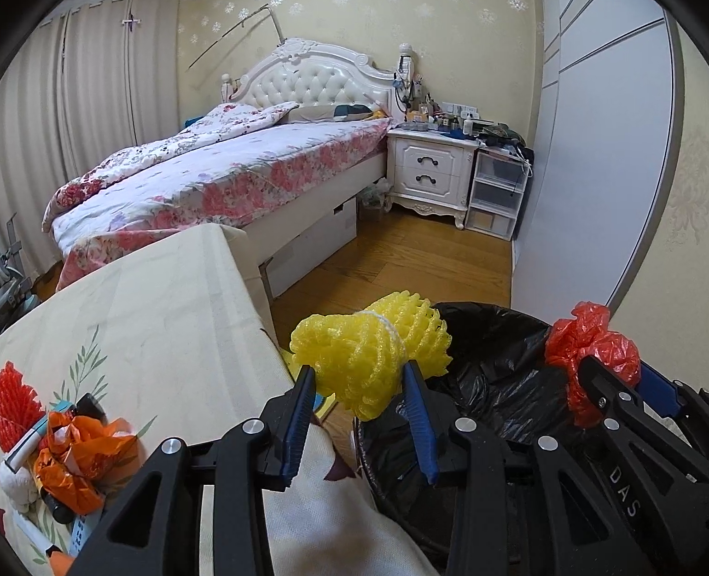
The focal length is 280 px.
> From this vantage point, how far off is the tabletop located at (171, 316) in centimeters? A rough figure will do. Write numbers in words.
Twenty centimetres.
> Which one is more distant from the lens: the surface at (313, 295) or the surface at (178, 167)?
The surface at (313, 295).
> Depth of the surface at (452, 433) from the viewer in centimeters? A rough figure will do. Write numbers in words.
Seven centimetres.
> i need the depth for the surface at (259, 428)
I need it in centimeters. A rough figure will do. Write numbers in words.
Seven centimetres.
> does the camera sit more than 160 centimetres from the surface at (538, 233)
No.
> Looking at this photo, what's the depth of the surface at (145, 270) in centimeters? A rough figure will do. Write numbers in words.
Twenty-six centimetres.
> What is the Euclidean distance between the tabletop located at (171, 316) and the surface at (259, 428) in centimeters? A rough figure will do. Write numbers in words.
Eighteen centimetres.
